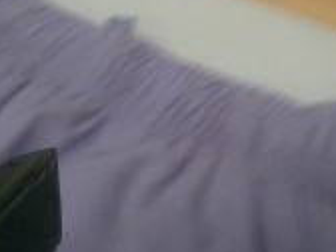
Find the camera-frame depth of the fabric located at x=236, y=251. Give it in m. ~0.155 m
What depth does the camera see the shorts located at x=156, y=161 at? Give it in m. ~0.183 m
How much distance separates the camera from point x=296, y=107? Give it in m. ~0.198 m
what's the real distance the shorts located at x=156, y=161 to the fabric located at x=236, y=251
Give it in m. ~0.051 m
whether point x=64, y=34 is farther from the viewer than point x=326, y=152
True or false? true
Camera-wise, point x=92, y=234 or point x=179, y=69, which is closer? point x=92, y=234
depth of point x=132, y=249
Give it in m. ~0.159 m
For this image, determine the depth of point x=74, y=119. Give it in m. ~0.202 m
